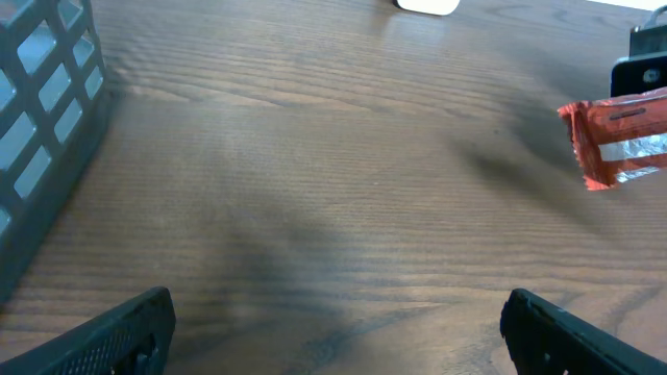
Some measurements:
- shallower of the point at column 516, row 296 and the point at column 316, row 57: the point at column 516, row 296
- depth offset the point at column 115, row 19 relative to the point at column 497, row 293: 3.6 inches
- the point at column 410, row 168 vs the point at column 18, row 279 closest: the point at column 18, row 279
